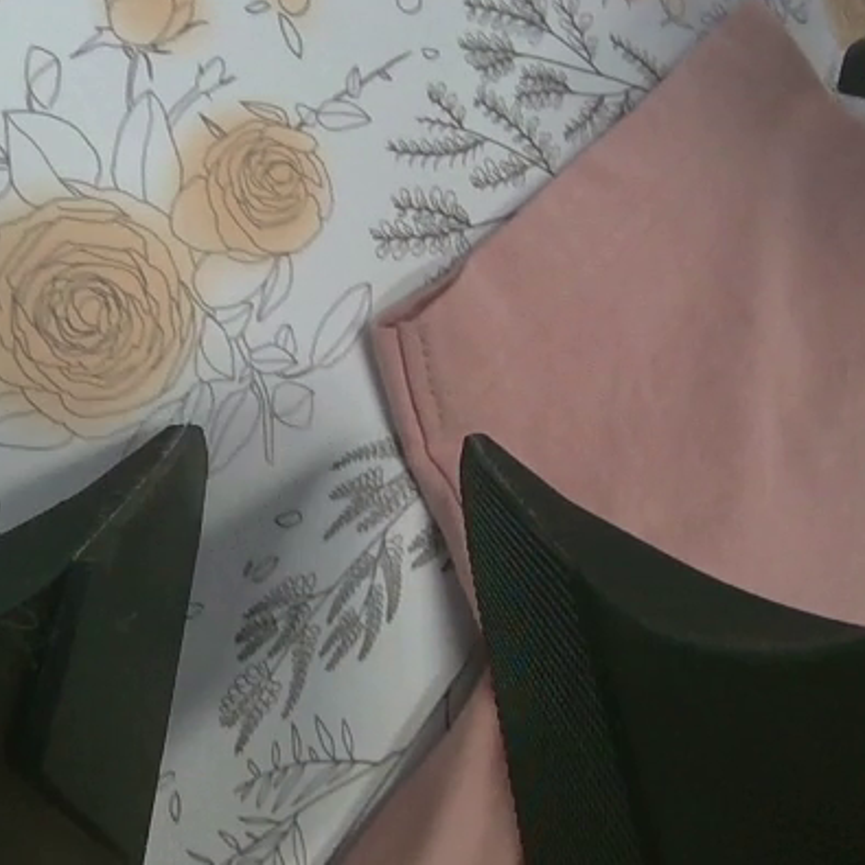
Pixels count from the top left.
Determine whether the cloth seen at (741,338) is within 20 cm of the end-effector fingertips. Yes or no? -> yes
